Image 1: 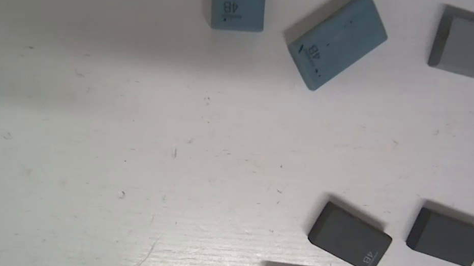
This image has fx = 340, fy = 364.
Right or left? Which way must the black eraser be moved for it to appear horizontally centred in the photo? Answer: left
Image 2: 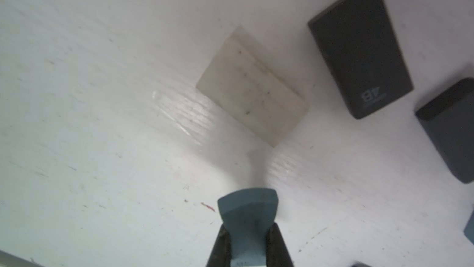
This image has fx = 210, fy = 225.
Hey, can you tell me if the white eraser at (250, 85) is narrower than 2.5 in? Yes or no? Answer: Yes.
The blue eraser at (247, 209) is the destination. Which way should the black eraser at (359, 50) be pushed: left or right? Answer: left
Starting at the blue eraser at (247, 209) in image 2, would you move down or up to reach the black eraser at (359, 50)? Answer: up
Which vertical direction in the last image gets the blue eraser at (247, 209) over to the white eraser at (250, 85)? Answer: up
